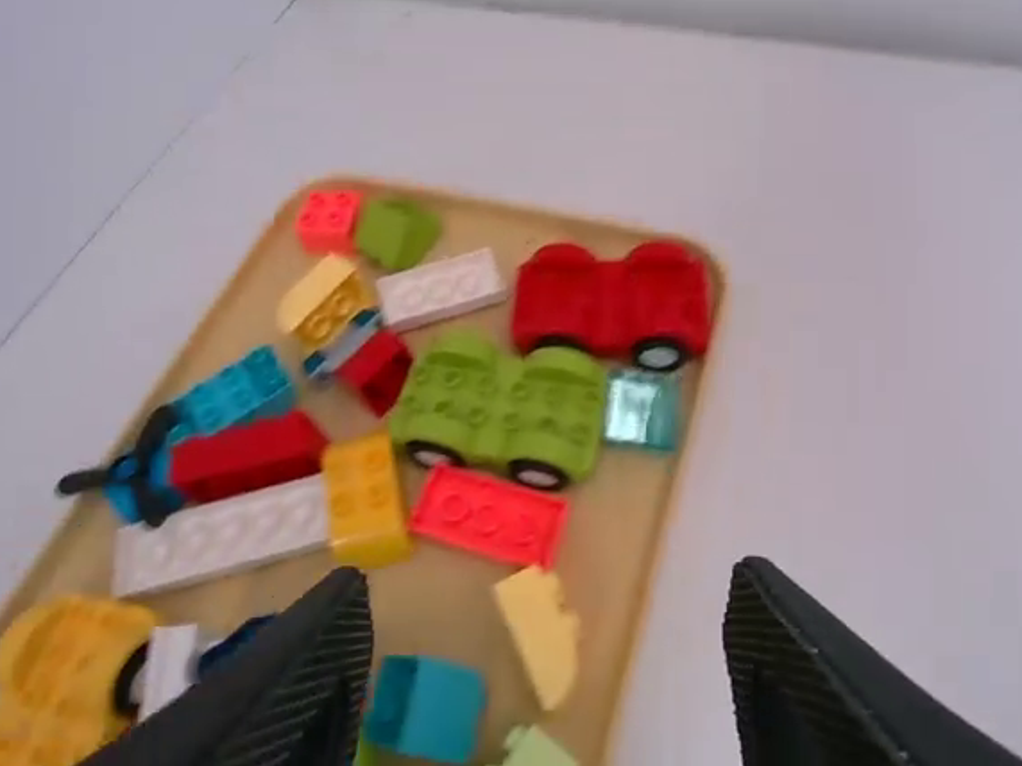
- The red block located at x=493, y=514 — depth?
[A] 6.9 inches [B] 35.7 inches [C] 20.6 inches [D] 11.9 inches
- D
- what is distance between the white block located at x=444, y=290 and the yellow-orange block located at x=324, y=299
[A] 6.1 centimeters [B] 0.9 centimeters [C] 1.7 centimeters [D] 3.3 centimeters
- A
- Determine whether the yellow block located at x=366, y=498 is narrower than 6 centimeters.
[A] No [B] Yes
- B
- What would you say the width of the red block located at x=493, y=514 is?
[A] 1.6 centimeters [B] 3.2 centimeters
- B
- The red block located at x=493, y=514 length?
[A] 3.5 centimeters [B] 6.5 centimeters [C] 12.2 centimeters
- B
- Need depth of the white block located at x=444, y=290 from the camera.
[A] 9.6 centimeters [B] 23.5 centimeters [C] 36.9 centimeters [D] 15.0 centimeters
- C
